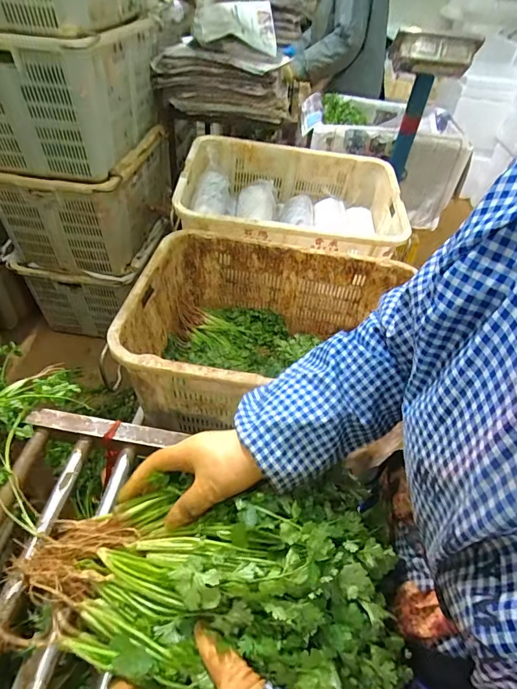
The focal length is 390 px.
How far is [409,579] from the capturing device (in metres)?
0.398

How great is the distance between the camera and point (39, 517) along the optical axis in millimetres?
443

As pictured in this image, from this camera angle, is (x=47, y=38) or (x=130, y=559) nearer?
(x=130, y=559)

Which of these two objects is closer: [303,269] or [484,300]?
[484,300]

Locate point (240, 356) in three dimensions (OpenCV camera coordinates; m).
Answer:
(-0.051, 0.033, 1.094)

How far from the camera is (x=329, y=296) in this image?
1.121 metres

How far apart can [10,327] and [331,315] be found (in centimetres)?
133.7

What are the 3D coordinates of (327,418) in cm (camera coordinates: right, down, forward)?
(6.7, 7.2, 38.0)

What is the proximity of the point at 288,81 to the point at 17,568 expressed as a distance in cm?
203.3

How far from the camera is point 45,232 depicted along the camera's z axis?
133.7 centimetres

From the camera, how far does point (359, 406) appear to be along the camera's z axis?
0.395 metres

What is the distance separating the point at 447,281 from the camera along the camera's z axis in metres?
0.257

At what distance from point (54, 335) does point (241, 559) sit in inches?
60.31

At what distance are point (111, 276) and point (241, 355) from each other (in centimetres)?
65.7

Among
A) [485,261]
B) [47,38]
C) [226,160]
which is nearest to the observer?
[485,261]

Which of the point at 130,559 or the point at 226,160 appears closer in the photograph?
the point at 130,559

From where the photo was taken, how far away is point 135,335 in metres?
0.880

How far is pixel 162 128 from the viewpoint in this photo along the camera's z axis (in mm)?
1461

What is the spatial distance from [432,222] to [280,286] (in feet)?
3.077

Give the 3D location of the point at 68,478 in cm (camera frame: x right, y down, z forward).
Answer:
(-23.1, 16.3, 47.9)

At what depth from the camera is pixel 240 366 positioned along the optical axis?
106.9 centimetres

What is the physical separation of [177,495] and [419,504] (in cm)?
23.3

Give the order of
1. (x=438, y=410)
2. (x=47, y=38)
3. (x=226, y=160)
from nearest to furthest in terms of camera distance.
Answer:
1. (x=438, y=410)
2. (x=47, y=38)
3. (x=226, y=160)
